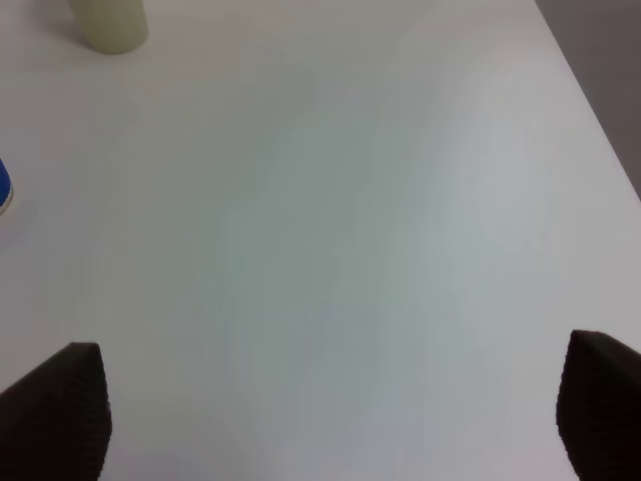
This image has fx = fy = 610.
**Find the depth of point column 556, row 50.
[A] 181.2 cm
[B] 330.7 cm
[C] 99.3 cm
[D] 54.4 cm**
D

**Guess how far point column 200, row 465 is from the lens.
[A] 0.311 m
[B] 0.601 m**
A

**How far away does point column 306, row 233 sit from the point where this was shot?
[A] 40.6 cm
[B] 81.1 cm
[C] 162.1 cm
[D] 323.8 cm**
A

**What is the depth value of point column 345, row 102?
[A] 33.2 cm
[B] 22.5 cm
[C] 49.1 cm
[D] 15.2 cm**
C

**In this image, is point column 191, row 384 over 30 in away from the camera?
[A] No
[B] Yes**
A

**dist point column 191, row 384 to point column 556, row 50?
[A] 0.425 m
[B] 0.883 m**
A

